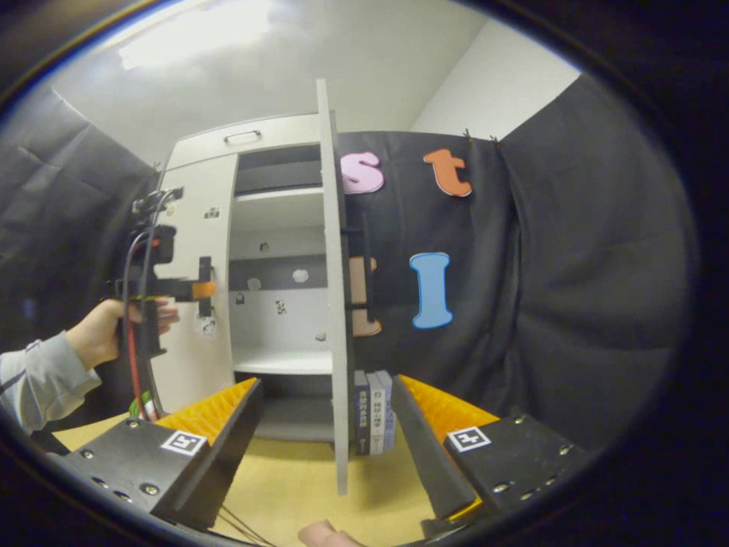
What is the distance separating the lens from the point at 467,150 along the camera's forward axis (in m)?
0.87

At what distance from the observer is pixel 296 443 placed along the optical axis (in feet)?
1.58

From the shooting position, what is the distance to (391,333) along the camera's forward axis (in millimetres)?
769

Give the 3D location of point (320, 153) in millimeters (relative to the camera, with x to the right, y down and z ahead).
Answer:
(-103, -355, 554)

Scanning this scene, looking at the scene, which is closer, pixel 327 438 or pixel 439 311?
pixel 327 438

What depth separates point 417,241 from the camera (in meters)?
0.80

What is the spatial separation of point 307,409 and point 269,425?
13.5 centimetres

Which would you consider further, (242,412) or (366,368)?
(366,368)

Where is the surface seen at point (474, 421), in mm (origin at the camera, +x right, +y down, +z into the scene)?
(55, 75, 85)

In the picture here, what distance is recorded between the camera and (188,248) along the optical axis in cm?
45.2

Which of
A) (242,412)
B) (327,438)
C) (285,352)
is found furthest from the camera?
(285,352)

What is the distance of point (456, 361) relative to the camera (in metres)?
0.75

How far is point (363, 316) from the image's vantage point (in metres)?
0.78

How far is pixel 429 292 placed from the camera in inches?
30.66

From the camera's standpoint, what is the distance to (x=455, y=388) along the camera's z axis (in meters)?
0.75

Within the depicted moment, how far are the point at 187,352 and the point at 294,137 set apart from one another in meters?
0.65

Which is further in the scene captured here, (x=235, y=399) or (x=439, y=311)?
(x=439, y=311)

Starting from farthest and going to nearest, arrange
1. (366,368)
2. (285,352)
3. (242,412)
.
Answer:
1. (366,368)
2. (285,352)
3. (242,412)

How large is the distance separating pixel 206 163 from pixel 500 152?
45.44 inches

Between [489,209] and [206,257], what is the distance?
3.037 feet

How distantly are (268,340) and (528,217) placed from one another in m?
1.02

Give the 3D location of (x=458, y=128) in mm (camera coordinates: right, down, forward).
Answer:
(628, -1012, 1184)

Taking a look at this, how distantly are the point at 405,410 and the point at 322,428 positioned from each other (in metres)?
0.52
